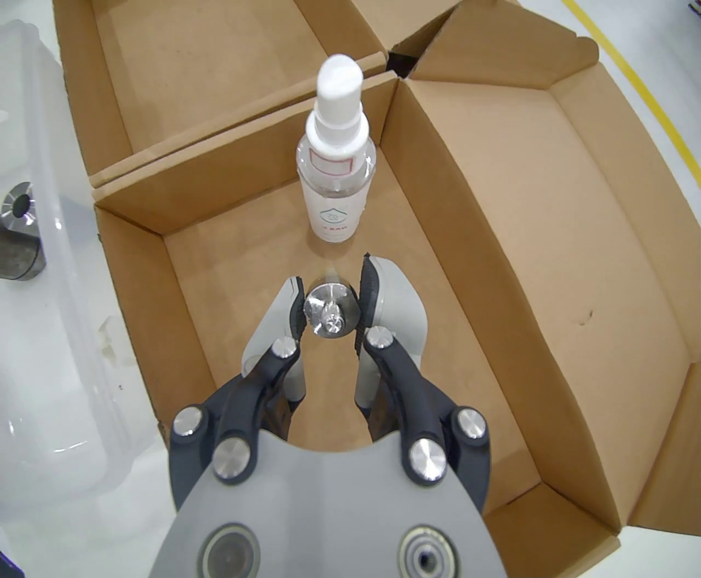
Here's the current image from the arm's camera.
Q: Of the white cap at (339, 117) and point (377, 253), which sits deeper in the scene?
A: Point (377, 253).
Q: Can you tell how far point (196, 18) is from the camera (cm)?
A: About 25.0cm.
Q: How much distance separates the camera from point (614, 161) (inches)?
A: About 9.3in.
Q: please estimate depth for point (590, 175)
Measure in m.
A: About 0.228m.
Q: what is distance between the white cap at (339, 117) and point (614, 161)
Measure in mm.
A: About 316mm.
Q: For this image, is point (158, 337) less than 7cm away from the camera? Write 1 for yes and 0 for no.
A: 0
